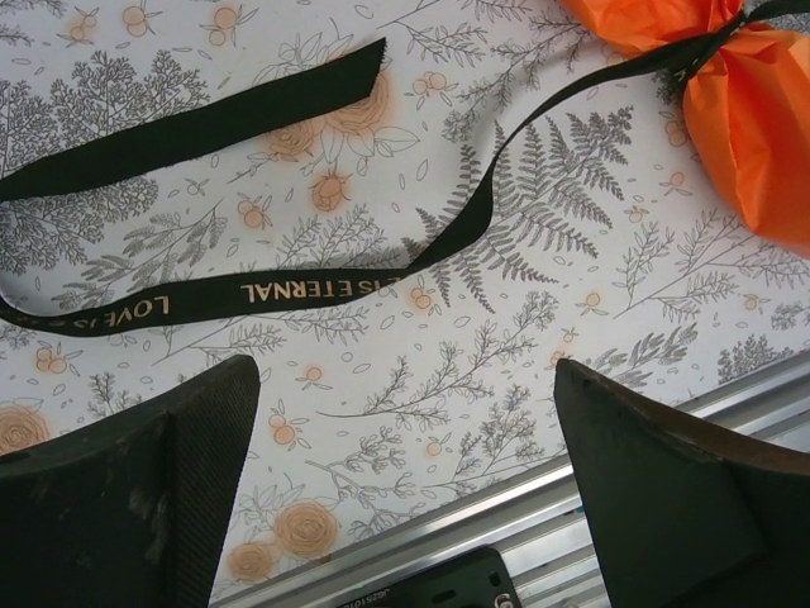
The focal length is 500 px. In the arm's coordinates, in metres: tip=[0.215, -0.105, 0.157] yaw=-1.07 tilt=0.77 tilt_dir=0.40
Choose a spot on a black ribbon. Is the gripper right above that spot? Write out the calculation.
Black ribbon: at (165, 142)
Spot straight below the gripper: (383, 309)
Gap right in the image ≈ -0.120 m
Gap up in the image ≈ 0.095 m
Image right, in the arm's axes = (cos(yaw), sin(yaw)) = (cos(-1.07), sin(-1.07)) = (0.480, -0.877)
Image up, in the arm's axes = (-sin(yaw), cos(yaw)) = (0.877, 0.480)
Move = gap right * image right + gap up * image up = -0.120 * (0.480, -0.877) + 0.095 * (0.877, 0.480) = (0.026, 0.151) m
Goal = tip + move = (0.215, -0.105) + (0.026, 0.151) = (0.241, 0.046) m
Length of the move = sqrt(0.026^2 + 0.151^2) = 0.153 m
Lined up (within 0.02 m)? 0.153 >= 0.02, so no
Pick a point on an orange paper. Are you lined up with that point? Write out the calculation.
Orange paper: at (747, 101)
Spot straight below the gripper: (383, 309)
Gap right in the image ≈ 0.189 m
Gap up in the image ≈ 0.111 m
Image right, in the arm's axes = (cos(yaw), sin(yaw)) = (cos(-1.07), sin(-1.07)) = (0.480, -0.877)
Image up, in the arm's axes = (-sin(yaw), cos(yaw)) = (0.877, 0.480)
Move = gap right * image right + gap up * image up = 0.189 * (0.480, -0.877) + 0.111 * (0.877, 0.480) = (0.188, -0.112) m
Goal = tip + move = (0.215, -0.105) + (0.188, -0.112) = (0.403, -0.217) m
Length of the move = sqrt(0.188^2 + (-0.112)^2) = 0.219 m
Lined up (within 0.02 m)? 0.219 >= 0.02, so no
